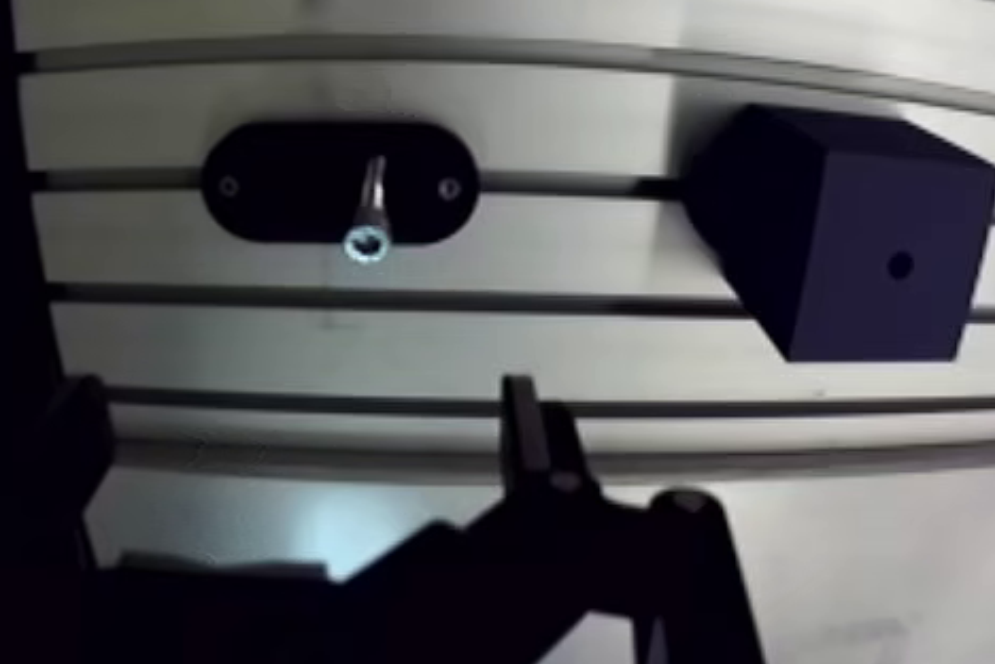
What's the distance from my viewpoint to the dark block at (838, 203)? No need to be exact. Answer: Around 24 cm.
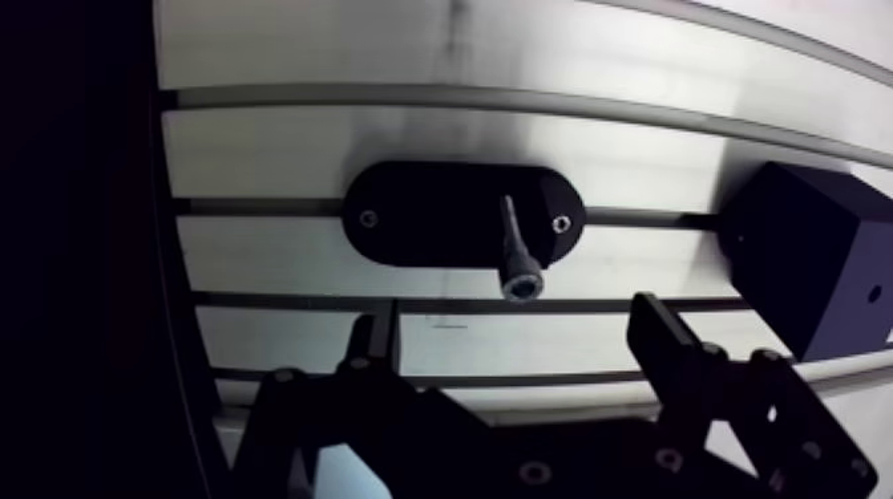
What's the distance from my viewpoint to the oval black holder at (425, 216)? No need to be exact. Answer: Around 20 cm.
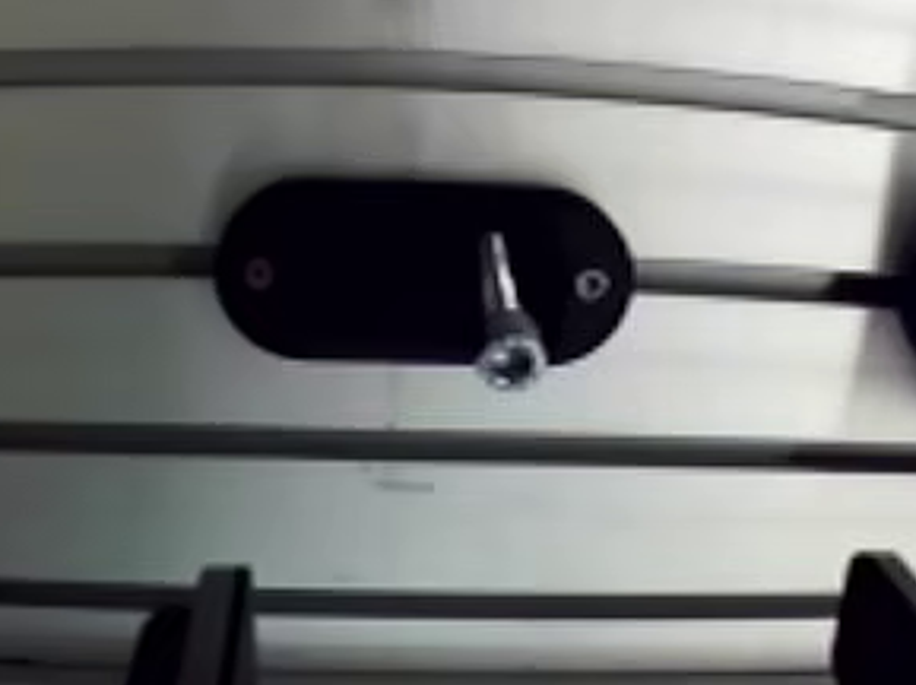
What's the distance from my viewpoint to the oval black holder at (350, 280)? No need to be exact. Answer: Around 29 cm.
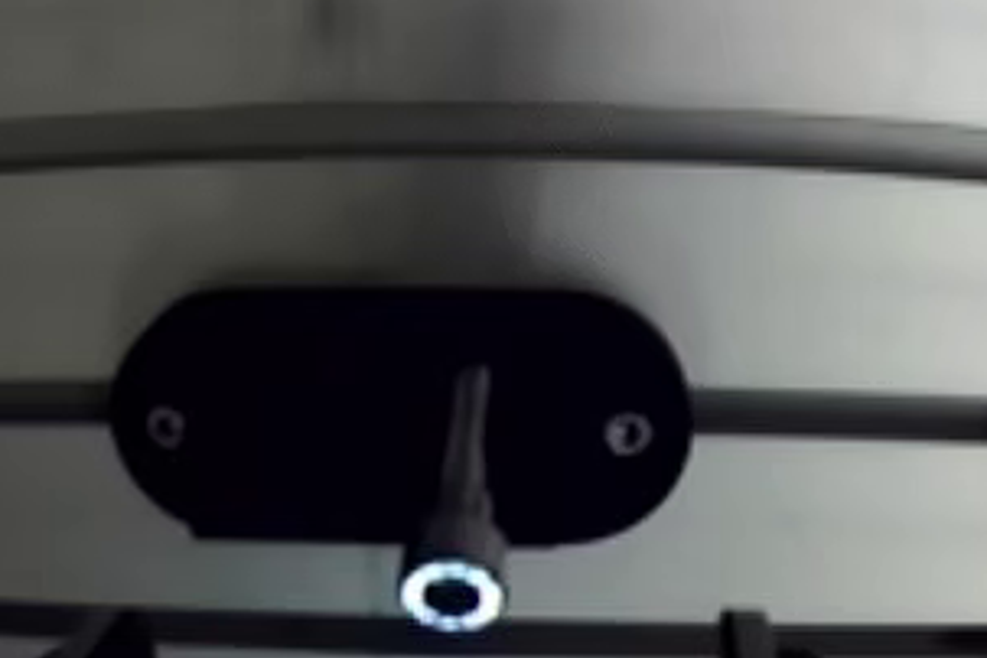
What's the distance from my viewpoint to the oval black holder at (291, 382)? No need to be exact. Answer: Around 21 cm.
